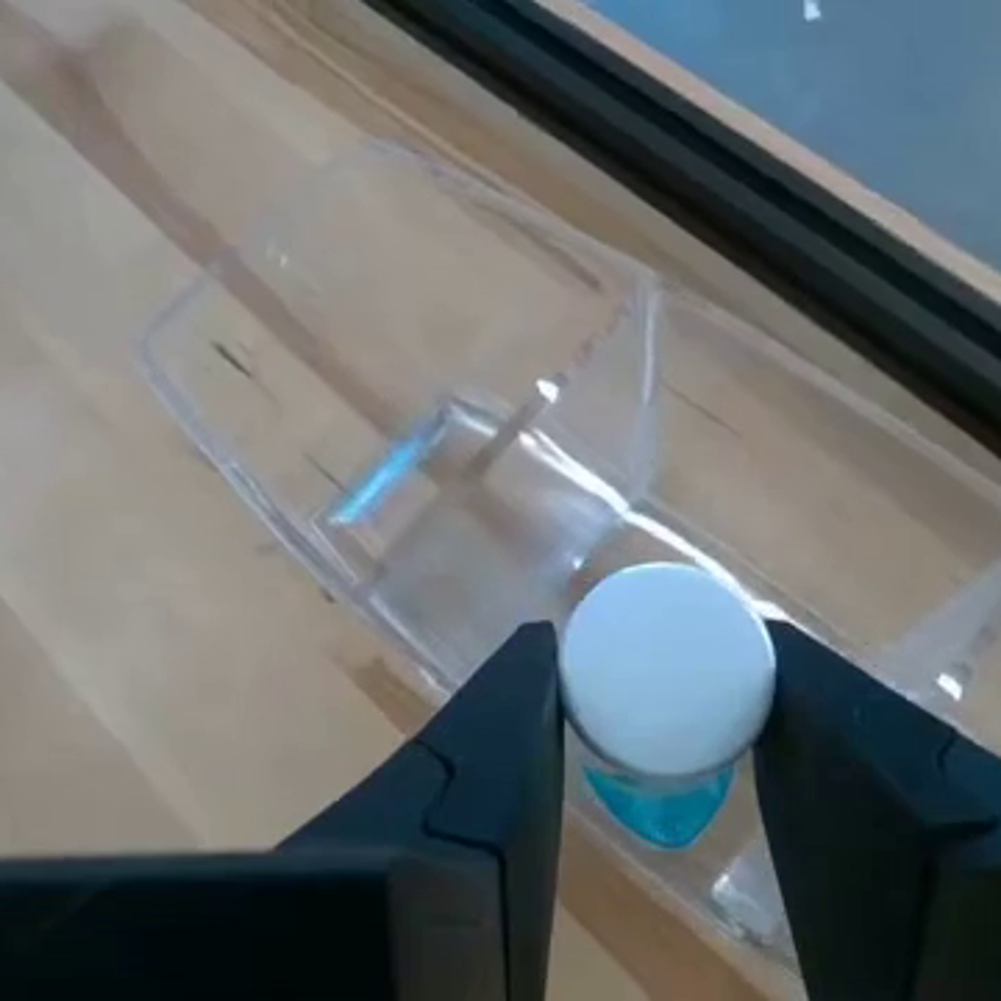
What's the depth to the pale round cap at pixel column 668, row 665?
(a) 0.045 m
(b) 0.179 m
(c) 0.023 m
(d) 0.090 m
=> d
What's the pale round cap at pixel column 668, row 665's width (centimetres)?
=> 2.1 cm.
